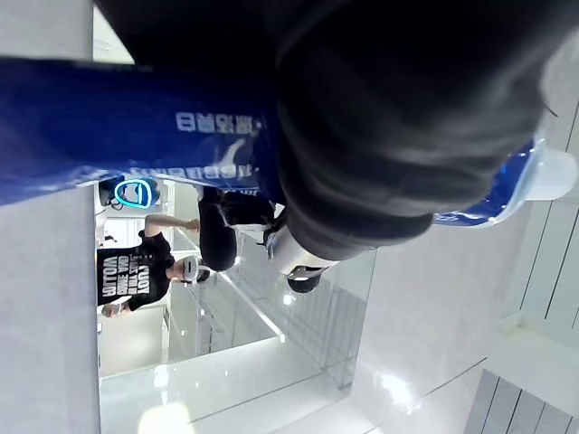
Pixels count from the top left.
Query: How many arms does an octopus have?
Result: Eight
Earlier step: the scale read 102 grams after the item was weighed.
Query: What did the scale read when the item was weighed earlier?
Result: 102 grams
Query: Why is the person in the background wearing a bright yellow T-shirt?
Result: The T-shirt is actually black, not yellow.
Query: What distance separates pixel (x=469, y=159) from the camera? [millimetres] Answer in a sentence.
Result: Its depth is about 64 mm.
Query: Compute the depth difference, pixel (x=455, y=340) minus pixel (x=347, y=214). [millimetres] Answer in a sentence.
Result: It's 1030 mm deeper.
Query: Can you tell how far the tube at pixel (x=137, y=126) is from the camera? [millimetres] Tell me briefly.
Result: Somewhere near 73 mm.
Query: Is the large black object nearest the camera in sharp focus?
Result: No, it's blurry
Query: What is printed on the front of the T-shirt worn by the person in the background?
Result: White block lettering
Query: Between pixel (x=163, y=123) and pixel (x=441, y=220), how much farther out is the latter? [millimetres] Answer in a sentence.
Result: Pixel (x=441, y=220) sits 70 mm further back.
